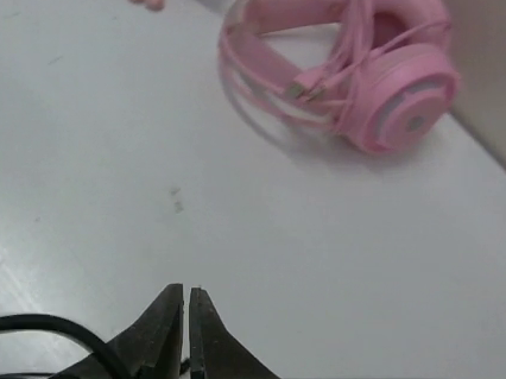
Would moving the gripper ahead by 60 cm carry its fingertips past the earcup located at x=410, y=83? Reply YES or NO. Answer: YES
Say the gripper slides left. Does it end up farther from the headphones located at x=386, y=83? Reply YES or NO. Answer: YES
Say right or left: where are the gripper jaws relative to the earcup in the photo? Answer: Left
